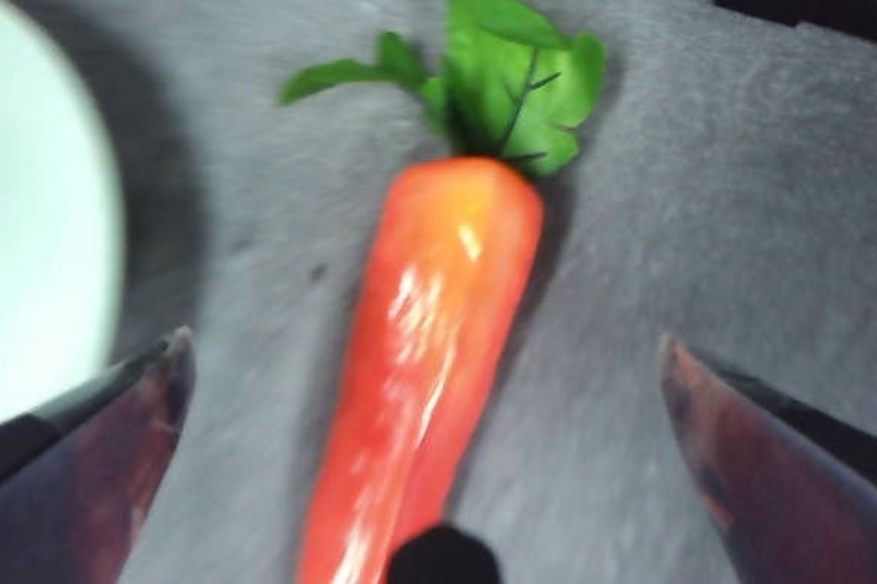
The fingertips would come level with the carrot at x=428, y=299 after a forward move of 2 cm.
